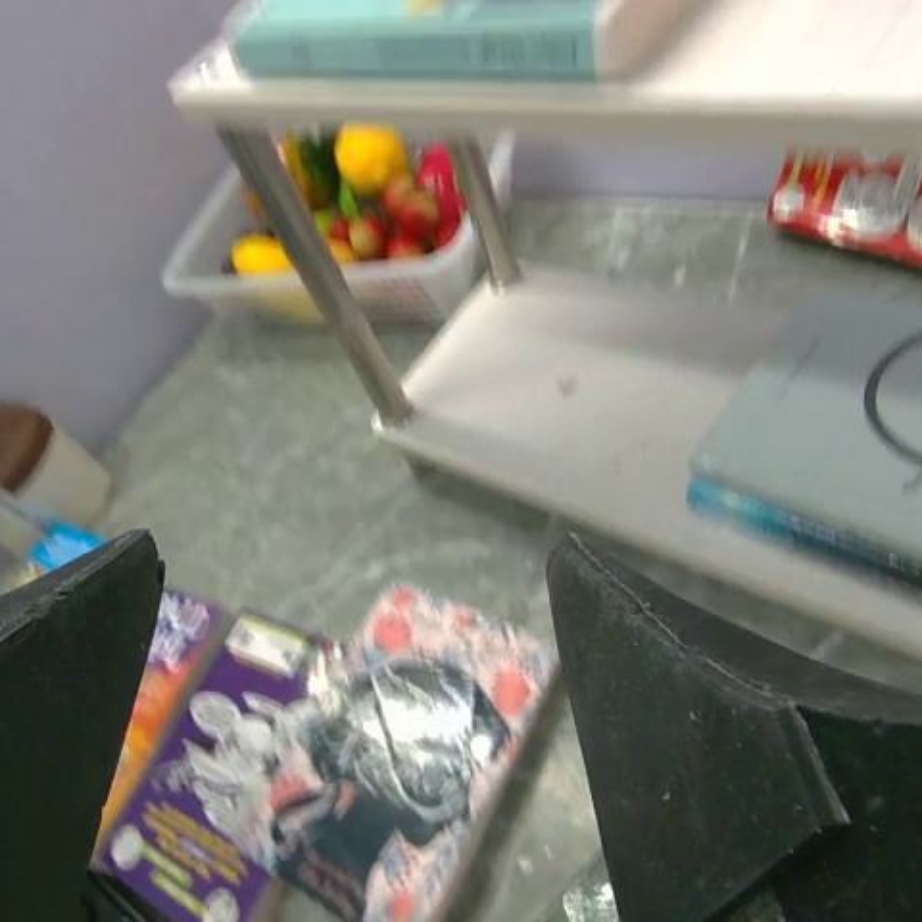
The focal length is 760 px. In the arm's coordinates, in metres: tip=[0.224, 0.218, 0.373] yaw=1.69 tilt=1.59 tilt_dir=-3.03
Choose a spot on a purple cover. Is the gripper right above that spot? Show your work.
Purple cover: at (173, 849)
Where the gripper would land: (642, 901)
Error right in the picture ≈ -0.287 m
Error up in the picture ≈ 0.044 m
Picture right, in the arm's axes = (cos(yaw), sin(yaw)) = (cos(1.69), sin(1.69)) = (-0.119, 0.993)
Picture up, in the arm's axes = (-sin(yaw), cos(yaw)) = (-0.993, -0.119)
Move = error right × picture right + error up × picture up = -0.287 × (-0.119, 0.993) + 0.044 × (-0.993, -0.119) = (-0.010, -0.290) m
Target = tip + move = (0.224, 0.218) + (-0.010, -0.290) = (0.214, -0.072) m
Length of the move = √((-0.010)² + (-0.290)²) = 0.290 m
Lined up (within 0.02 m)? 0.290 ≥ 0.02, so no
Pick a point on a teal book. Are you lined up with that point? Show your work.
Teal book: at (433, 39)
Where the gripper would land: (642, 901)
Error right in the picture ≈ 0.030 m (measured parallel to the ground, though from here the point appears left of the landing spot)
Error up in the picture ≈ 0.206 m
Picture right, in the arm's axes = (cos(yaw), sin(yaw)) = (cos(1.69), sin(1.69)) = (-0.119, 0.993)
Picture up, in the arm's axes = (-sin(yaw), cos(yaw)) = (-0.993, -0.119)
Move = error right × picture right + error up × picture up = 0.030 × (-0.119, 0.993) + 0.206 × (-0.993, -0.119) = (-0.208, 0.005) m
Target = tip + move = (0.224, 0.218) + (-0.208, 0.005) = (0.016, 0.223) m
Length of the move = √((-0.208)² + 0.005²) = 0.208 m
Lined up (within 0.02 m)? 0.208 ≥ 0.02, so no
